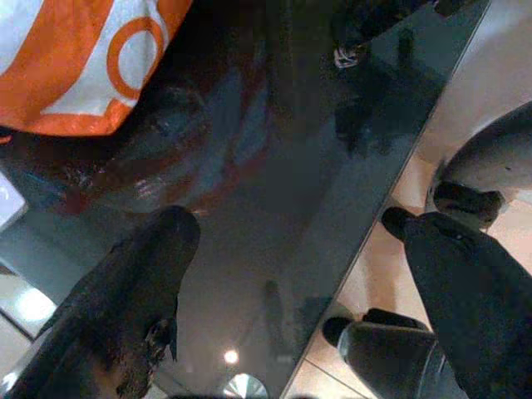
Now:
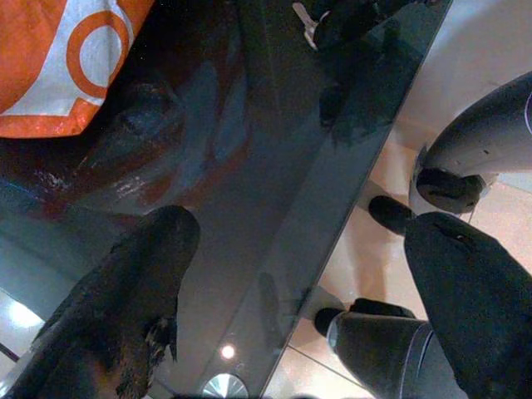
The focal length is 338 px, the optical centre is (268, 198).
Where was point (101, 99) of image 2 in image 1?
[134, 100]
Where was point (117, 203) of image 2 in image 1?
[138, 202]
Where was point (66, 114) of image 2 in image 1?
[101, 114]
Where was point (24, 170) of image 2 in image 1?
[55, 165]
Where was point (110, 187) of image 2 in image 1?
[133, 186]
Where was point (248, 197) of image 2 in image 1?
[268, 202]
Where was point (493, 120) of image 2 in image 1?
[516, 137]
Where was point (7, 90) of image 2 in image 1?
[48, 89]
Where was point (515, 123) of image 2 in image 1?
out of view
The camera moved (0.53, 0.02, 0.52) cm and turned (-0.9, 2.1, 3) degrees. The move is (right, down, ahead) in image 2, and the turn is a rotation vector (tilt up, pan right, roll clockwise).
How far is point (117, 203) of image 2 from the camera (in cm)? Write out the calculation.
Same point in image 1: (138, 202)
Lens distortion: small
With the camera's turn undone = (138, 202) rotated by (0.9, -2.1, -3) degrees = (124, 204)
Disparity in x = 124 − 117 = 7 px, too small to triangulate
Depth ≈ 26.0 cm
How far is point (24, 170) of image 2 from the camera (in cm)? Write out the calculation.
Same point in image 1: (55, 165)
Lens distortion: small
With the camera's turn undone = (55, 165) rotated by (0.9, -2.1, -3) degrees = (35, 171)
Disparity in x = 35 − 24 = 11 px
Pixels from centre = 35 − 268 = -233 px
Depth = (focal length × move right − pixels from centre × move ahead) ÷ disparity = (338 × 0.53 − (-233) × 0.52) ÷ 11 = (179.14 − (-121.16)) ÷ 11 = 300.3 ÷ 11 = 27.3 cm
